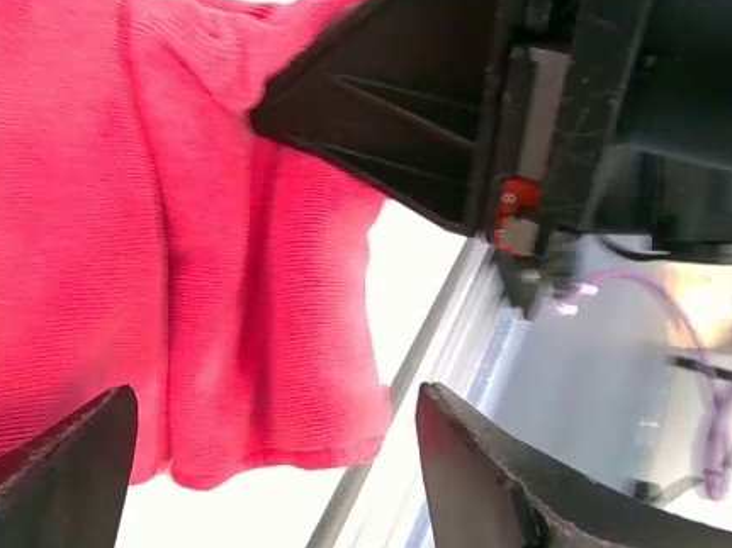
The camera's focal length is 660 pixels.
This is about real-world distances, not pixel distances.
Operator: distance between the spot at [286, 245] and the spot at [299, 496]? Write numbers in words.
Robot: thirteen centimetres
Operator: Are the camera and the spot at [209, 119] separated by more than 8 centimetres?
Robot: yes
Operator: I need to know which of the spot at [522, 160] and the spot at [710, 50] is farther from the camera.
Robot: the spot at [522, 160]
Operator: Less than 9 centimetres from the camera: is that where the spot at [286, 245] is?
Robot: no
